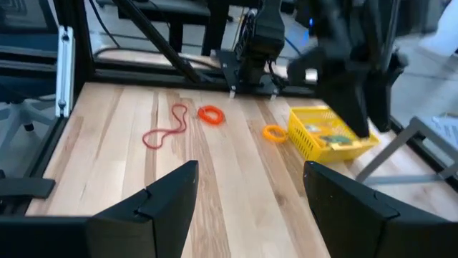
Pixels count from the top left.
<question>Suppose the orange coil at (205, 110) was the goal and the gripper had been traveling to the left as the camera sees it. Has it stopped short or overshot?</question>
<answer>Stopped short</answer>
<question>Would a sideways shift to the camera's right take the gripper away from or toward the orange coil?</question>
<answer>Away from</answer>
